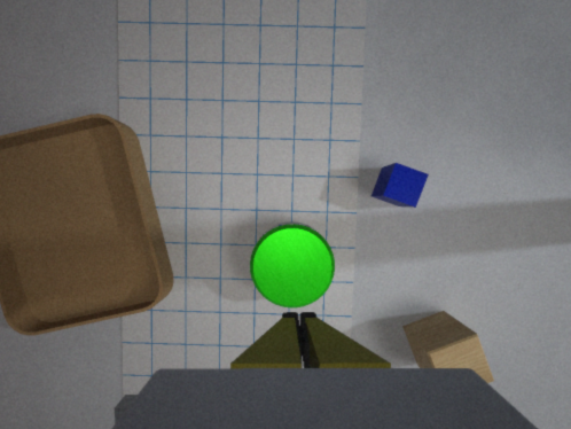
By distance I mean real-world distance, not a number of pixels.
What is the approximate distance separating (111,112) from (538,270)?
0.508 metres

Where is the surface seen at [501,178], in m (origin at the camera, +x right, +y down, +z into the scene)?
(0.238, -0.040, 0.261)

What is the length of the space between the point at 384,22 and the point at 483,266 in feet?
0.949

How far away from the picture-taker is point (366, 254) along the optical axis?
26.5 centimetres

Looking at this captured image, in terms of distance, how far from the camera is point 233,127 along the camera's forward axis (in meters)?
0.256

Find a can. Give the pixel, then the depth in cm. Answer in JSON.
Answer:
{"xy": [291, 265], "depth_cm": 22.9}

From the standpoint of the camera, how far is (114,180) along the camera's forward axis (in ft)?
0.841

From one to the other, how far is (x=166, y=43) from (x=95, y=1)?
0.287 ft

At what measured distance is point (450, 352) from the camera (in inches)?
8.67

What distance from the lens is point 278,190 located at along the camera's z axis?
10.24 inches

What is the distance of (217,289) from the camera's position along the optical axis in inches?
10.48

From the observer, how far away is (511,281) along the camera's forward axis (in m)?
0.267

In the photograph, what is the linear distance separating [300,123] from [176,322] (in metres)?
0.266

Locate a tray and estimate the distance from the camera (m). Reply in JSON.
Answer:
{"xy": [73, 226], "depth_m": 0.259}

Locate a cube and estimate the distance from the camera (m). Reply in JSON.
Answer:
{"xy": [399, 185], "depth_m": 0.228}

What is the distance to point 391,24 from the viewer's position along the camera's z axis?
0.252 meters

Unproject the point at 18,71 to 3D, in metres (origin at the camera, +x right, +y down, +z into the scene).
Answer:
(-0.292, -0.156, 0.254)
